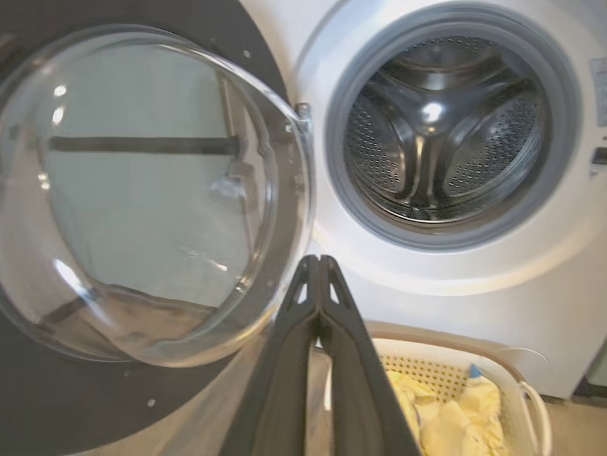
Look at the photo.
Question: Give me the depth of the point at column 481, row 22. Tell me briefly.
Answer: Roughly 13.5 in.

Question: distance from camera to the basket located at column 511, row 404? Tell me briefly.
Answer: 18.5 in or so.

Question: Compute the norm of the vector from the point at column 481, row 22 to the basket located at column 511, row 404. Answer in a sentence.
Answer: My estimate is 21.8 in.

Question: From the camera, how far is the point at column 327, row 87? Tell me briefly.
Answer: 17.4 in.

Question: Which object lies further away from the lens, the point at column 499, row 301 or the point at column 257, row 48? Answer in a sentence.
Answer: The point at column 499, row 301 is the more distant one.

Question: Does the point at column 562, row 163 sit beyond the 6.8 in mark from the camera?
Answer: yes

